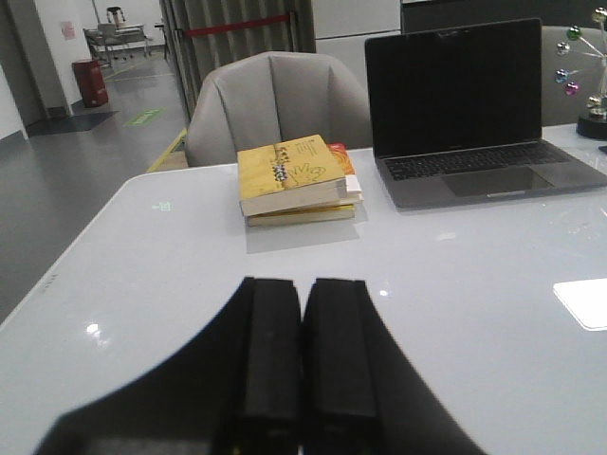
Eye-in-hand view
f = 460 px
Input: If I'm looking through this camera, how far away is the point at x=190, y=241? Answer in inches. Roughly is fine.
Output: 26
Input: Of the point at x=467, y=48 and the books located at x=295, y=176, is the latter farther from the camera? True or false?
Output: False.
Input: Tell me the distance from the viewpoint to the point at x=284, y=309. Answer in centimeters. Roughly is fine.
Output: 10
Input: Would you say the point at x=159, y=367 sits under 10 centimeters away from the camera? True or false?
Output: True.
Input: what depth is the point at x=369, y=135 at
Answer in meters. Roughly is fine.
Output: 1.11
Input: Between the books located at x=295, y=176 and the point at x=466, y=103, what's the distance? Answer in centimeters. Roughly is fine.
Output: 37
